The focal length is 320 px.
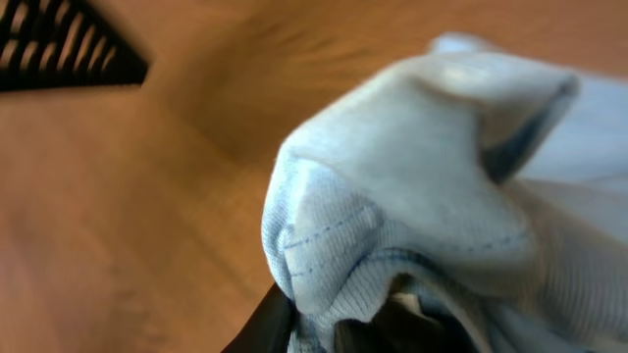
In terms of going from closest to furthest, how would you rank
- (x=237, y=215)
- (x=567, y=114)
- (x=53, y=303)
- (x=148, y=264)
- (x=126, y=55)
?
(x=126, y=55)
(x=567, y=114)
(x=237, y=215)
(x=148, y=264)
(x=53, y=303)

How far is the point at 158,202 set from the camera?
310 millimetres

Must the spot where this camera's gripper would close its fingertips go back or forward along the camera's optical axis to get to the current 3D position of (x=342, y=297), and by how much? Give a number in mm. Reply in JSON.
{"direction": "back", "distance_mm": 19}

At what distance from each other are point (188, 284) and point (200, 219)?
0.184 feet

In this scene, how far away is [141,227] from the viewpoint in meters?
0.316

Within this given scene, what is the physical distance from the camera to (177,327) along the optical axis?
26.8 cm

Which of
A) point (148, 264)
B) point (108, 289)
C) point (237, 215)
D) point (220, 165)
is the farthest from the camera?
point (108, 289)

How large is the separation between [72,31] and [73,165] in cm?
37.6

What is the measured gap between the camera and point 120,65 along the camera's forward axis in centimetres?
12.9

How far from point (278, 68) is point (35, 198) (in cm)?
43.1

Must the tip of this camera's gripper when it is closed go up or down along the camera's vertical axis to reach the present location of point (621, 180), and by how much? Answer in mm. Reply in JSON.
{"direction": "up", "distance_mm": 32}

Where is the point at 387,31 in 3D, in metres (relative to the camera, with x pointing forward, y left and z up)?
(0.223, -0.054, 0.101)

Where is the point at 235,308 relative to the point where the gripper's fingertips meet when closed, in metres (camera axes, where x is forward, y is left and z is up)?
(0.146, 0.057, -0.066)

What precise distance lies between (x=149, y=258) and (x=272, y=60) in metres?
0.217

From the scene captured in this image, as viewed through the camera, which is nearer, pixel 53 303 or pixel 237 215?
pixel 237 215

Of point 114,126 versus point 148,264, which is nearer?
point 148,264

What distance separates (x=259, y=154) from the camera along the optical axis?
258mm

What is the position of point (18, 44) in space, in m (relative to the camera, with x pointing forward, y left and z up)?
(0.103, 0.095, 0.043)

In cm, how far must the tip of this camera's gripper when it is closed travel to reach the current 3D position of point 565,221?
13.2

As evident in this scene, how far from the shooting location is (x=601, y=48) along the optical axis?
0.527ft

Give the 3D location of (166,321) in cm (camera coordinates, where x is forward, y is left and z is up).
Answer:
(27.6, 12.6, -12.7)

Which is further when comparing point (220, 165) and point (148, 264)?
point (148, 264)

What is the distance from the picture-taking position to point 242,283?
0.796 ft

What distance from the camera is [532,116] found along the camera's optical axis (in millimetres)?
162

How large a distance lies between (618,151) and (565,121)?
0.025 metres

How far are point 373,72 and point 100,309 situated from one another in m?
0.351

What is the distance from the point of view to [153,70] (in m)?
0.361
